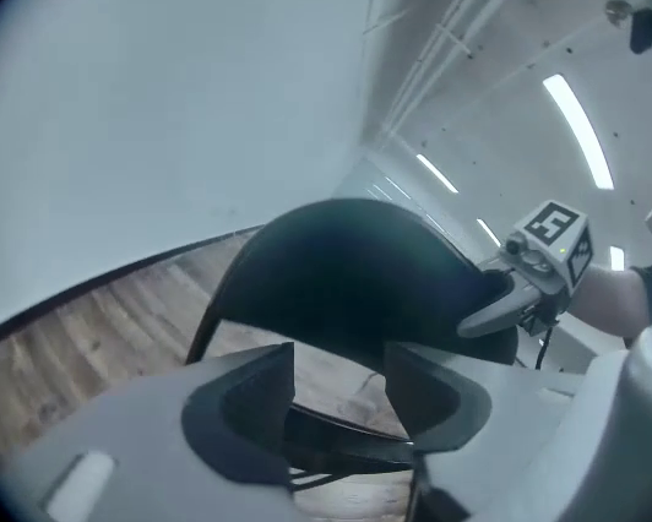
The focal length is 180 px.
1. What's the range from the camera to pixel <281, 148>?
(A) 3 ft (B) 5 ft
B
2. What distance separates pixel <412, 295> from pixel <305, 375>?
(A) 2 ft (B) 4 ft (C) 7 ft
B
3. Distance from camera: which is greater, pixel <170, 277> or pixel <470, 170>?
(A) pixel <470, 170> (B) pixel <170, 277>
A
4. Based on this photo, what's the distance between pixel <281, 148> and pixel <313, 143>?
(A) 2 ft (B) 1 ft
A
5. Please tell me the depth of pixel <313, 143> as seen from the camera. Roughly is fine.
6 ft
